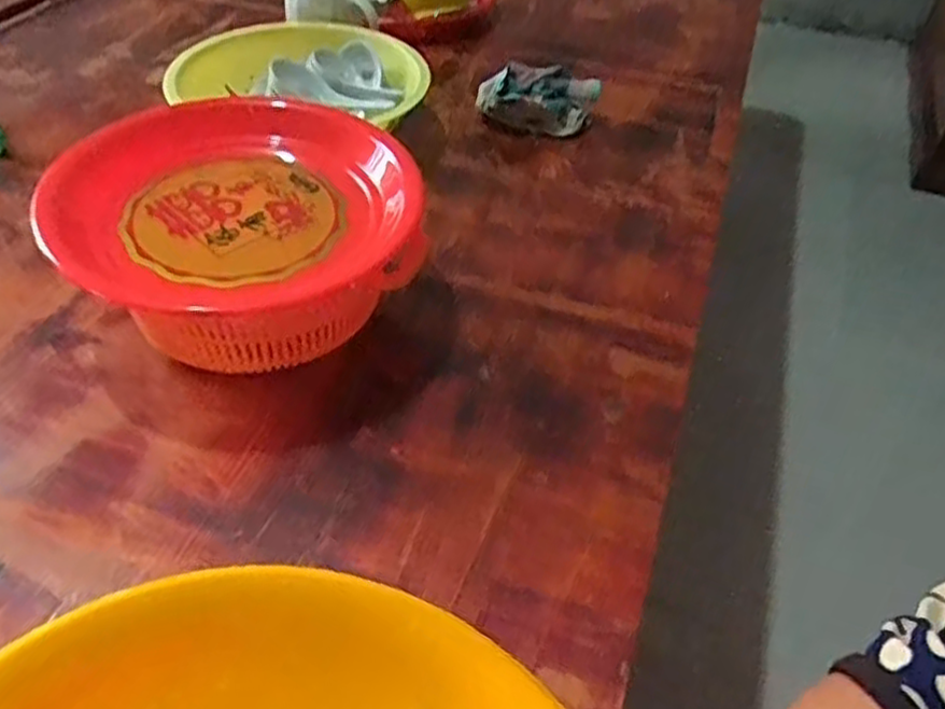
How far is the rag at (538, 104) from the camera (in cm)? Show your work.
Edges: (478, 86), (593, 109)
Actual size ≈ 12.5 cm
Apparent size = sqrt((593 - 478)^2 + (109 - 86)^2) = 117 px
Focal length ≈ 770 px
Distance from the camera = focal length * actual size / apparent size = 770 * 12.5 / 117 = 82.3 cm
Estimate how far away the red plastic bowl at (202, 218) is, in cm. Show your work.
Edges: (29, 208), (425, 208)
Actual size ≈ 29.3 cm
Apparent size = 425 - 29 = 396 px
Distance from the camera = focal length * actual size / apparent size = 770 * 29.3 / 396 = 57.0 cm
